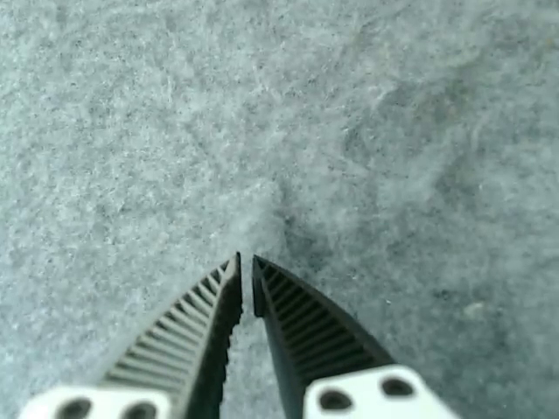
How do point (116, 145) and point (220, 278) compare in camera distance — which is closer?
point (220, 278)

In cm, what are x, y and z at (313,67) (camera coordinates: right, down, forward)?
(1.4, -5.8, 16.3)

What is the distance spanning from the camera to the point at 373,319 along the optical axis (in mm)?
141

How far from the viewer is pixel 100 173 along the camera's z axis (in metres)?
0.17

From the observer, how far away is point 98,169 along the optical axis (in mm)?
171

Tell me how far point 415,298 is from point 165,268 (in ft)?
0.32

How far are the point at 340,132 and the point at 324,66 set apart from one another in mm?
29

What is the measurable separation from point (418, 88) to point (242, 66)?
7.2 cm

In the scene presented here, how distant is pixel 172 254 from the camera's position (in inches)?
6.25

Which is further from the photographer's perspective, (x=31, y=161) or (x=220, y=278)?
(x=31, y=161)

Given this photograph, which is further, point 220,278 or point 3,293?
point 3,293

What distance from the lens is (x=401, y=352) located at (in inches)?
5.41

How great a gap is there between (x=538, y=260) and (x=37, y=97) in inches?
8.53

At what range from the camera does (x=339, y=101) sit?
159 millimetres

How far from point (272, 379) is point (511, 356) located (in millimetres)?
82

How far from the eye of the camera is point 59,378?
0.16 m

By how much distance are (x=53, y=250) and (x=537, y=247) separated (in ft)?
0.61

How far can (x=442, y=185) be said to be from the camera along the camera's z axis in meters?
0.15

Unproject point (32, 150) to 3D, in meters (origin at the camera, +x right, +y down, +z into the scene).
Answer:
(-0.111, -0.027, 0.178)

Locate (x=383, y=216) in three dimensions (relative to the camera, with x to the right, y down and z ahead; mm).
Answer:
(39, 3, 148)

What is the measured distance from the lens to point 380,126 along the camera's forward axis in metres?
0.15
